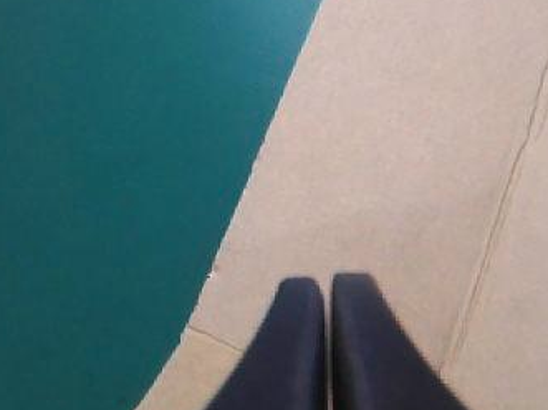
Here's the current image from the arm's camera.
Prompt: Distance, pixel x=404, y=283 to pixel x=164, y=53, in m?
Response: 0.184 m

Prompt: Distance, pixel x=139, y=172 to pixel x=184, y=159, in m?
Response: 0.026 m

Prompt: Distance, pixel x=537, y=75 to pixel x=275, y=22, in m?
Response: 0.134 m

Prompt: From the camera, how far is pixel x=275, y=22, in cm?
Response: 39.2 cm

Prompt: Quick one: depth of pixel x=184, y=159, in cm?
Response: 39.5 cm

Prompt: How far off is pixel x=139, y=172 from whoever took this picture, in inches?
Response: 16.0 in

